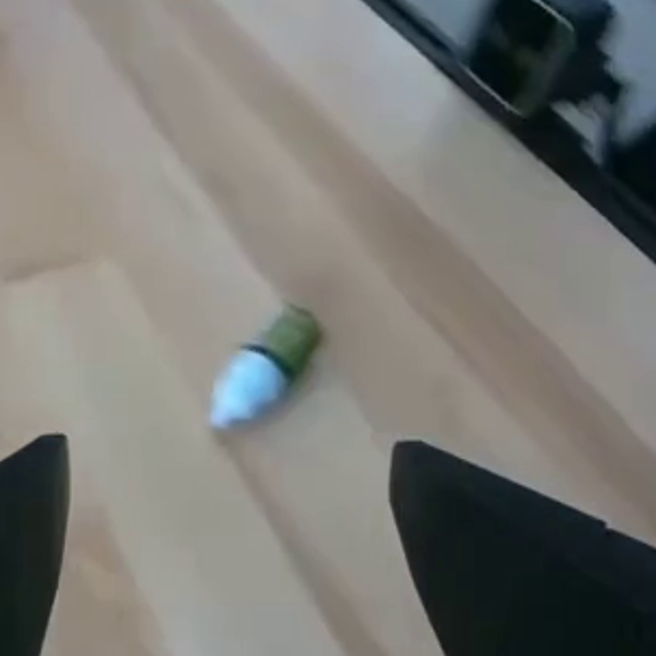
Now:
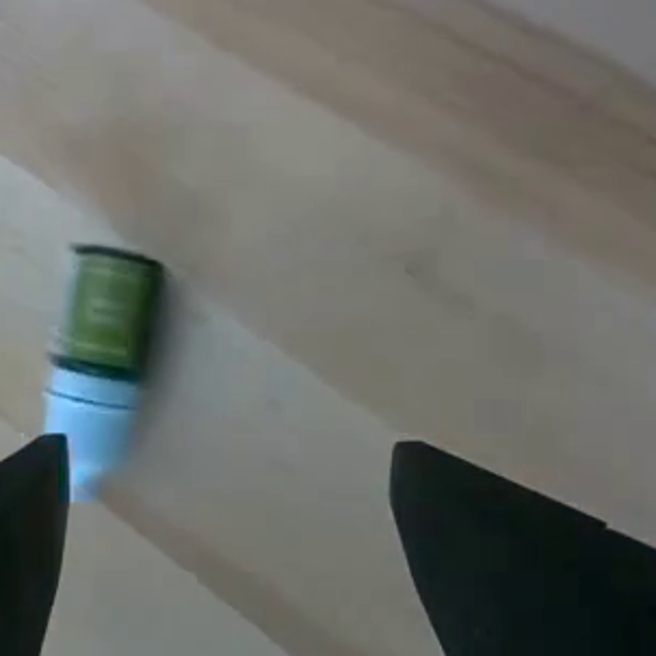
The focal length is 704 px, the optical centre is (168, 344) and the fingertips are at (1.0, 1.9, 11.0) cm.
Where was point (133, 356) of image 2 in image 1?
[294, 363]
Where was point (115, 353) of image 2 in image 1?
[287, 357]
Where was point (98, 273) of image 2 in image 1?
[294, 313]
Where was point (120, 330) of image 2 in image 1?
[294, 346]
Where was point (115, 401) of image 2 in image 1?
[277, 378]
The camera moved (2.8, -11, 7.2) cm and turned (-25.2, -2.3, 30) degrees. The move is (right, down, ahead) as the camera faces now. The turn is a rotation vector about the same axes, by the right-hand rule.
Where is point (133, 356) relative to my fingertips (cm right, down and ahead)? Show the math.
Same point in image 1: (294, 363)
Lens distortion: small
Without the rotation = (294, 363) rotated by (25.2, 2.3, -30) degrees = (243, -36)
Shift in y = -36 − 356 = -392 px
Pixels from centre = -36 − 344 = -380 px
Depth = (focal length × move down − pixels from centre × move ahead) / shift = (704 × (-11) − (-380) × 7.2) / (-392) = (-7744 − (-2736)) / (-392) = -5008 / (-392) = 12.8 cm
Right of the camera = (x − centre x) × depth / focal length = (133 − 168) × 12.8 / 704 = -0.6 cm
Down from the camera = (y − centre y) × depth / focal length = (356 − 344) × 12.8 / 704 = 0.2 cm
From the fingertips = (right, down, depth) − fingertips = (-0.6, 0.2, 12.8) − (1.0, 1.9, 11.0) = (-1.6, -1.7, 1.8) cm
Would closing now pinch that exact spot? no
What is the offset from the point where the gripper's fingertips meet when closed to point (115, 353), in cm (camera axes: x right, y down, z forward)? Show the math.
Same point in image 1: (287, 357)
Lens distortion: small
Without the rotation = (287, 357) rotated by (25.2, 2.3, -30) degrees = (233, -38)
Shift in y = -38 − 353 = -391 px
Pixels from centre = -38 − 344 = -382 px
Depth = (focal length × move down − pixels from centre × move ahead) / shift = (704 × (-11) − (-382) × 7.2) / (-391) = (-7744 − (-2750.4)) / (-391) = -4993.6 / (-391) = 12.8 cm
Right of the camera = (x − centre x) × depth / focal length = (115 − 168) × 12.8 / 704 = -1.0 cm
Down from the camera = (y − centre y) × depth / focal length = (353 − 344) × 12.8 / 704 = 0.2 cm
From the fingertips = (right, down, depth) − fingertips = (-1.0, 0.2, 12.8) − (1.0, 1.9, 11.0) = (-2.0, -1.7, 1.8) cm
Would closing now pinch that exact spot? no
